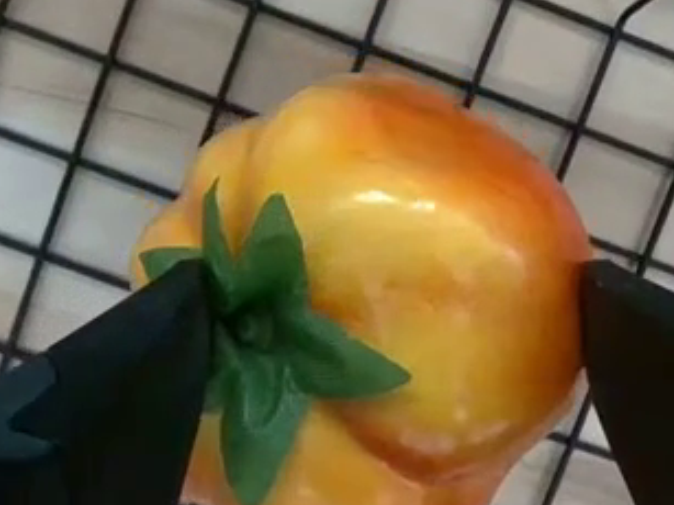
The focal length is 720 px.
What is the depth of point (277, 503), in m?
0.097
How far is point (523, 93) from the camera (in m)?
0.176
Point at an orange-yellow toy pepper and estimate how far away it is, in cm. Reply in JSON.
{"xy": [427, 249], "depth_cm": 9.6}
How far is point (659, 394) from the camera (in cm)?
8.3
